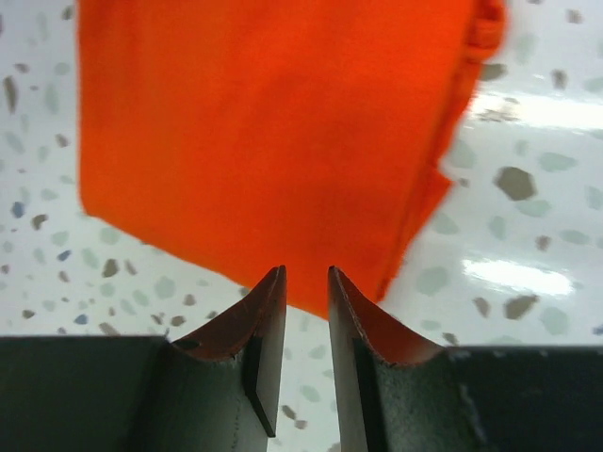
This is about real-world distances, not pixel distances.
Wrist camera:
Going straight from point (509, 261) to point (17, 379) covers 22 cm.
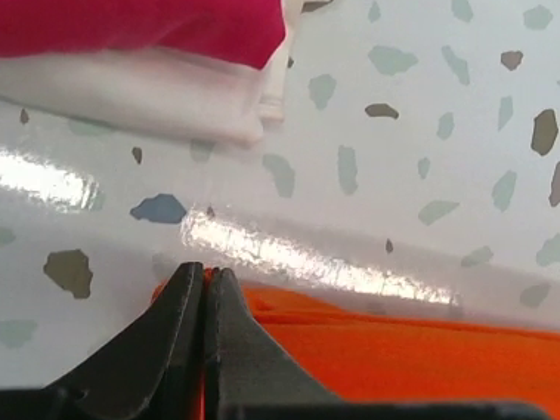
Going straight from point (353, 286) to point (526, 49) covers 13 cm.
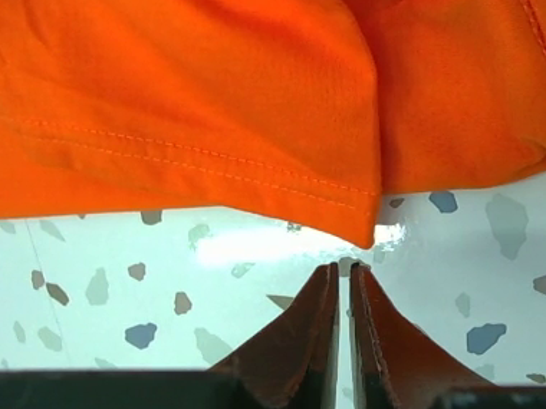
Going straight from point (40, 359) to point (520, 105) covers 26 cm.
